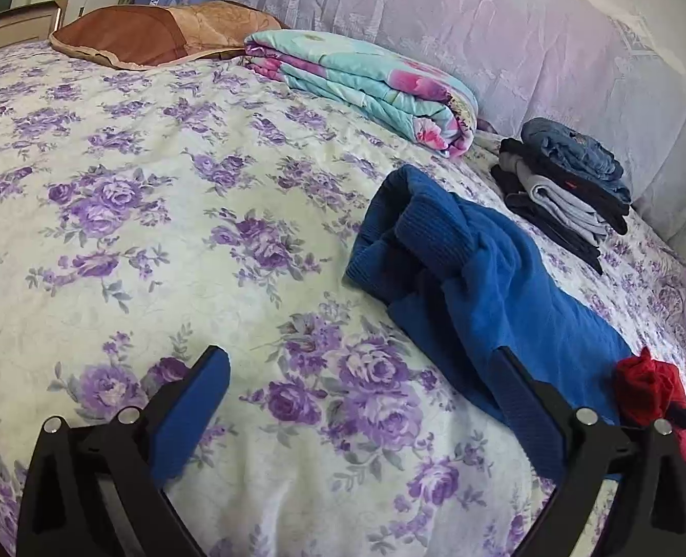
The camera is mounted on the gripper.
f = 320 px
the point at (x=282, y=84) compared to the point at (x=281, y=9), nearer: The point at (x=282, y=84).
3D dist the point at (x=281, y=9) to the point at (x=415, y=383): 106.2 centimeters.
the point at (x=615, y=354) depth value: 21.6 centimeters.
